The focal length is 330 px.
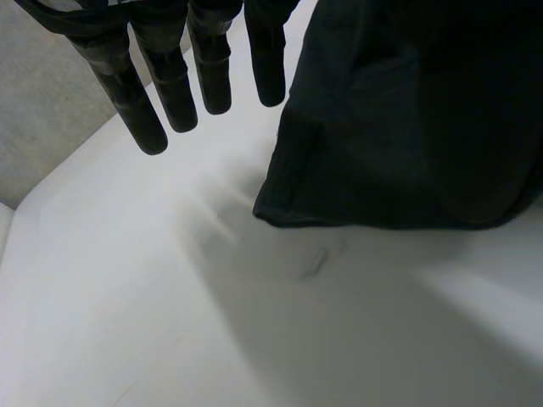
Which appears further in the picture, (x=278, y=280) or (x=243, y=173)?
(x=243, y=173)

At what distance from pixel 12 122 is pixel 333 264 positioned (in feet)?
1.992

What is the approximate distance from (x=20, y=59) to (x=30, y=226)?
26.9cm

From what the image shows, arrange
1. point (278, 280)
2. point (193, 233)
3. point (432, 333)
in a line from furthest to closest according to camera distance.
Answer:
point (193, 233), point (278, 280), point (432, 333)

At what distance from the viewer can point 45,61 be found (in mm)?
524

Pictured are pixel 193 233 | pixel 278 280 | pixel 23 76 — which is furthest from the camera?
pixel 23 76

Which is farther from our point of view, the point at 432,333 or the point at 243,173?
the point at 243,173

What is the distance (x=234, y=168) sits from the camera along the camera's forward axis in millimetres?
249

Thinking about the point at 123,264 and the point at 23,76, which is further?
the point at 23,76

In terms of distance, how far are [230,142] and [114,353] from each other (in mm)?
173

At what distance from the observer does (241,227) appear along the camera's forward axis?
203 millimetres

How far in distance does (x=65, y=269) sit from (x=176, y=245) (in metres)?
0.148

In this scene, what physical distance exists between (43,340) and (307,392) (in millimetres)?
225

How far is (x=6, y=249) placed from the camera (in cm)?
44.5

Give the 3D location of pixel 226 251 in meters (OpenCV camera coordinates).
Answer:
(-0.027, 0.027, 0.197)

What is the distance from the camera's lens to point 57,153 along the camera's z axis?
57.9cm

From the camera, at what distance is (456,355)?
11.0 centimetres

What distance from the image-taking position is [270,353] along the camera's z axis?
14.3cm

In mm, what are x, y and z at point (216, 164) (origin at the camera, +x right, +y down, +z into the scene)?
(-45, -33, 268)

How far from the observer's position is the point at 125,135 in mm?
467

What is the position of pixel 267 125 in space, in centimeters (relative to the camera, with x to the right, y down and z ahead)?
(-0.4, -6.5, 26.6)

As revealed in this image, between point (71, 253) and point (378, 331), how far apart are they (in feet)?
0.980

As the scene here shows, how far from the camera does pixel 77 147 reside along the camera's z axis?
59.0 cm
